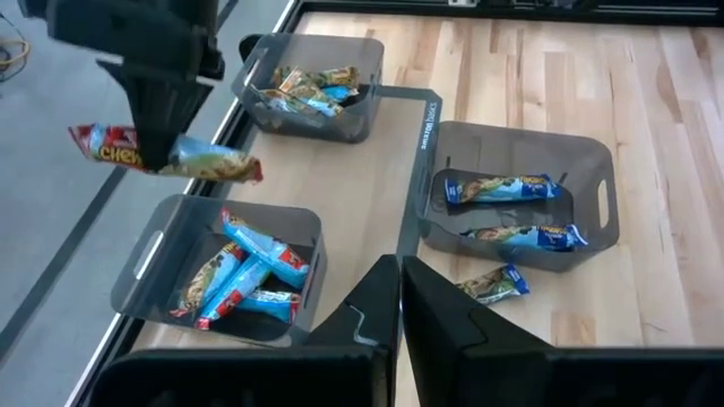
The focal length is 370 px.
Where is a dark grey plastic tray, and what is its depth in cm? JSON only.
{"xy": [476, 150], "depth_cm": 45.9}
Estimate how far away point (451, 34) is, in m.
0.639
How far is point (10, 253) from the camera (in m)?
1.483
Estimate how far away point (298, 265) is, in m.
0.400
